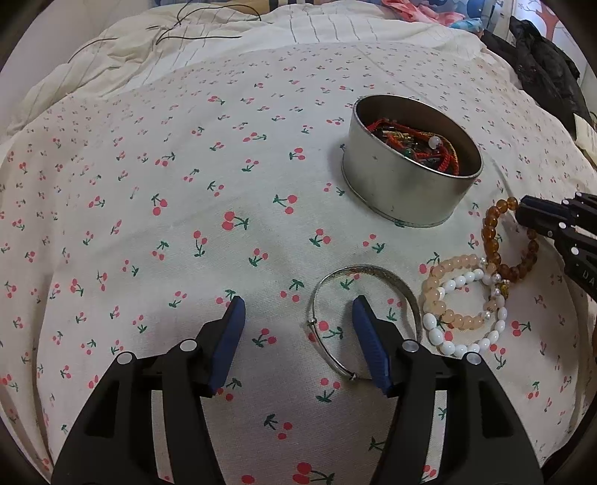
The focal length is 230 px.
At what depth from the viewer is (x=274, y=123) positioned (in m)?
0.185

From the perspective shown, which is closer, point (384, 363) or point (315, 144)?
point (384, 363)

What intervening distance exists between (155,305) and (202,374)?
0.263 ft

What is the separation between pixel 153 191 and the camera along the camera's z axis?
0.153m

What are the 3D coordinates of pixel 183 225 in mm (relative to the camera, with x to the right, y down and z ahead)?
(-77, -12, 143)

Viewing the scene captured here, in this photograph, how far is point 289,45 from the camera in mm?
325

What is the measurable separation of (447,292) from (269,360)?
0.110m

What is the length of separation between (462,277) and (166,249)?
0.642ft

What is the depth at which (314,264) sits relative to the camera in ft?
0.417

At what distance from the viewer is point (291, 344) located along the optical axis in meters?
0.107

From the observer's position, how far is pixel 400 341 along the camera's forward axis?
0.257ft

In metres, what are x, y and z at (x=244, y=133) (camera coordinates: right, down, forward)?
(-0.045, -0.094, 0.178)

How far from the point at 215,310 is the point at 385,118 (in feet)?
0.615

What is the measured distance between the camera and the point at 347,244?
13.1 centimetres

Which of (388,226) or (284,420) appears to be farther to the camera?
(388,226)

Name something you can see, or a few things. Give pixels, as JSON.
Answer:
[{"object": "silver bangle", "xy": [369, 271]}, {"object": "amber bracelet", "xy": [490, 238]}]

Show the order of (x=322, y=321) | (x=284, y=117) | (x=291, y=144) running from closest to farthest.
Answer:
(x=322, y=321) → (x=291, y=144) → (x=284, y=117)

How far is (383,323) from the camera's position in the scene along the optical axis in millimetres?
89
